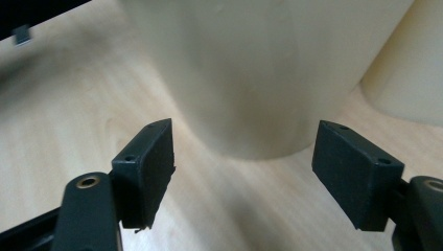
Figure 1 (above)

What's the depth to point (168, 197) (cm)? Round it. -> 16 cm
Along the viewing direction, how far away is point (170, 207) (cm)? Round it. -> 16 cm
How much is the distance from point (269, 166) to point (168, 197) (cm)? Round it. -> 8 cm
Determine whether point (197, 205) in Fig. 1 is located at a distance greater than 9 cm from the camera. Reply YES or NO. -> YES
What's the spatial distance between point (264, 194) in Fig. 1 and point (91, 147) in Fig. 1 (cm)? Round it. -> 15 cm
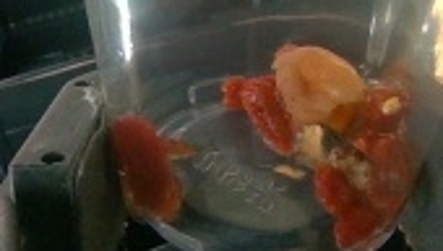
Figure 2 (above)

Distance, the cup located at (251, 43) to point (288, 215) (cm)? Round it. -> 3 cm
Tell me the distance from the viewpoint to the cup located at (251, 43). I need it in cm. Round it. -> 7 cm
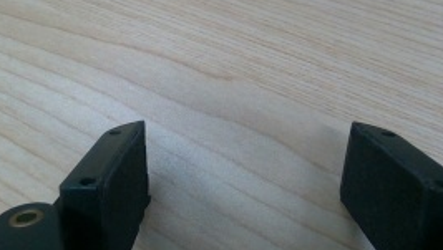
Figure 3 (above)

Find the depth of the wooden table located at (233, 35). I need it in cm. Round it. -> 14 cm
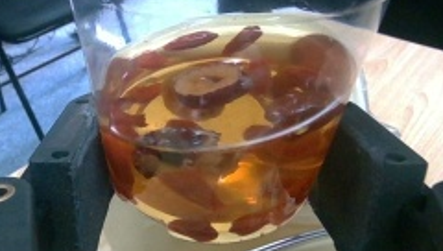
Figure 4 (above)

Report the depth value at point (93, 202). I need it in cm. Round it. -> 8 cm
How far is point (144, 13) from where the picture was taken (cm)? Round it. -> 7 cm
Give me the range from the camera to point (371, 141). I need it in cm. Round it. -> 9 cm
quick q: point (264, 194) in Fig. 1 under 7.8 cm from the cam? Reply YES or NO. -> NO
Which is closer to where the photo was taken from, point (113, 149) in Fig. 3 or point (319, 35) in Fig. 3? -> point (113, 149) in Fig. 3
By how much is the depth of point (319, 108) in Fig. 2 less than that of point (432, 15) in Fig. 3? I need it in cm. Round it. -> 7 cm
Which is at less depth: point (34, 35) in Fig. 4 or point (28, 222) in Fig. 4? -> point (28, 222) in Fig. 4
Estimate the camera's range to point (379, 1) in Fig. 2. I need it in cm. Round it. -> 7 cm
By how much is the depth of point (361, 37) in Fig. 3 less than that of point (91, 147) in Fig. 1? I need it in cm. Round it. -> 5 cm
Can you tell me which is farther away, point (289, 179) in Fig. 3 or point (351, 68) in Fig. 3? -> point (351, 68) in Fig. 3
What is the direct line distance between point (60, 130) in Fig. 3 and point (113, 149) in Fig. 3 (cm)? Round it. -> 5 cm
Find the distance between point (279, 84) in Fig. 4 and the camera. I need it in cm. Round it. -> 7 cm
